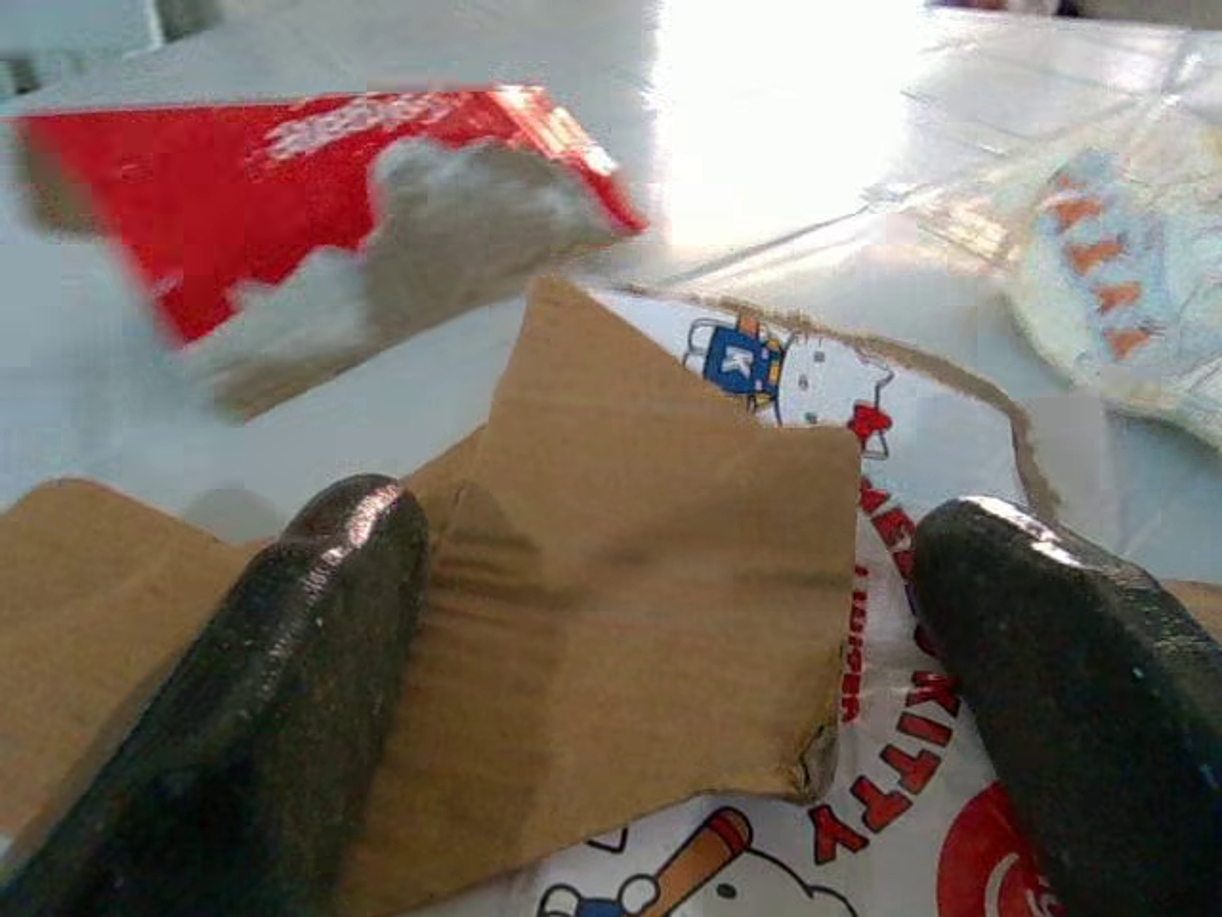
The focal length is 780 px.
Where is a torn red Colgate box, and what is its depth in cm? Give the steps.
Location: (302, 234)
Edges: (133, 265), (627, 235)
Apparent size = sqrt((627 - 133)**2 + (265 - 235)**2) = 495 px
Real size ~ 10.7 cm
Distance from the camera = focal length * real size / apparent size = 780 * 10.7 / 495 = 16.9 cm
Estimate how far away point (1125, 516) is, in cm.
13.4
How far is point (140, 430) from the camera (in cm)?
14.4
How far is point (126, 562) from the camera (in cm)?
10.1
